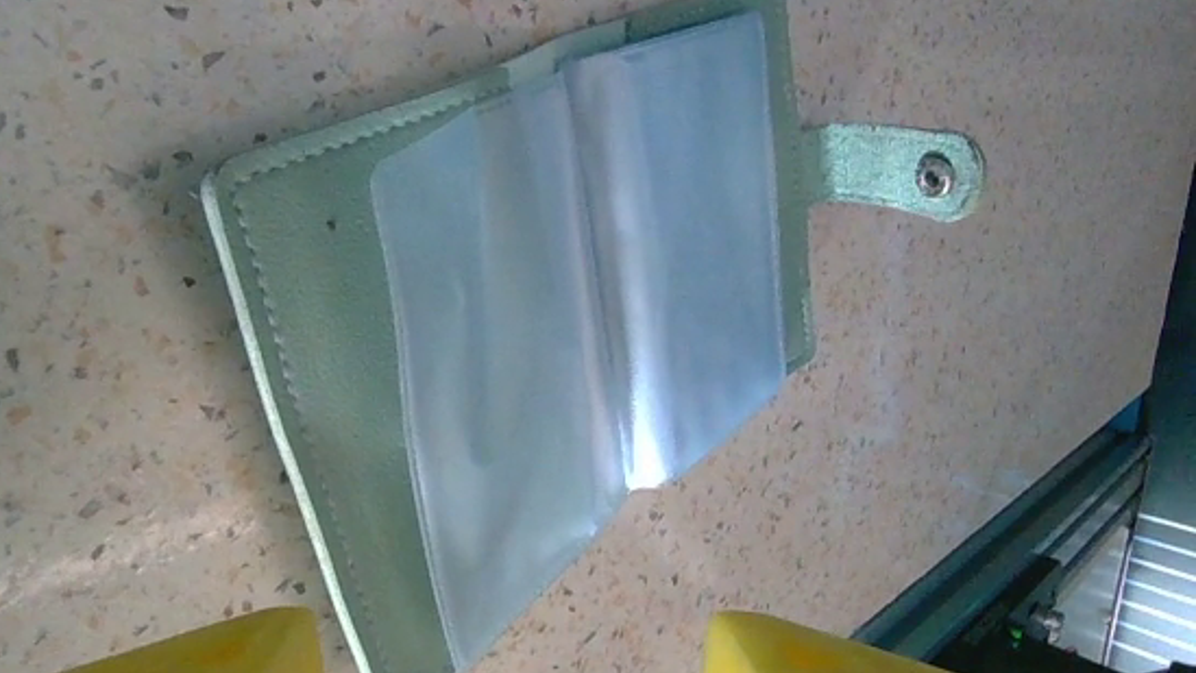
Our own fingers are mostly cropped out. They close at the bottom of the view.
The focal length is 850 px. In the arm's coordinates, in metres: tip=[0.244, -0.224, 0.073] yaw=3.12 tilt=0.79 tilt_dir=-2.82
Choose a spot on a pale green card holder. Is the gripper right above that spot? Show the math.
Pale green card holder: pixel (288, 205)
Going straight down, the gripper lands at: (245, 485)
Error right in the picture: about 0.003 m
Error up in the picture: about 0.046 m
Picture right, in the arm's axes = (cos(yaw), sin(yaw)) = (cos(3.12), sin(3.12)) = (-1.000, 0.022)
Picture up, in the arm's axes = (-sin(yaw), cos(yaw)) = (-0.022, -1.000)
Move = error right * picture right + error up * picture up = 0.003 * (-1.000, 0.022) + 0.046 * (-0.022, -1.000) = (-0.004, -0.046) m
Goal = tip + move = (0.244, -0.224) + (-0.004, -0.046) = (0.240, -0.270) m
Length of the move = sqrt((-0.004)^2 + (-0.046)^2) = 0.046 m
Lined up (within 0.02 m)? 0.046 >= 0.02, so no
